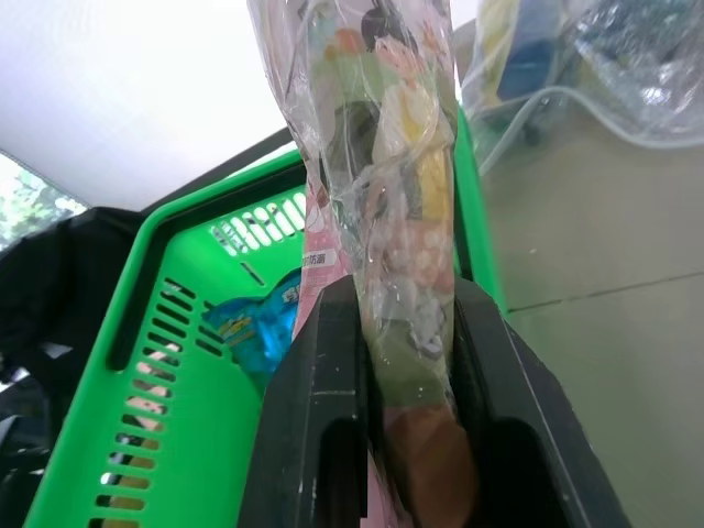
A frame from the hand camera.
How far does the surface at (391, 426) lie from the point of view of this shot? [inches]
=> Roughly 2.4 inches
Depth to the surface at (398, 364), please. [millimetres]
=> Roughly 61 millimetres
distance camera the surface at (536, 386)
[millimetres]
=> Roughly 59 millimetres
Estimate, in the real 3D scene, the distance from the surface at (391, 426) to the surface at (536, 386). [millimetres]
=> Roughly 21 millimetres
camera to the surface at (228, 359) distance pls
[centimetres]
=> Roughly 41.9 centimetres
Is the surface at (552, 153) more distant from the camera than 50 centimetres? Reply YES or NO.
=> NO
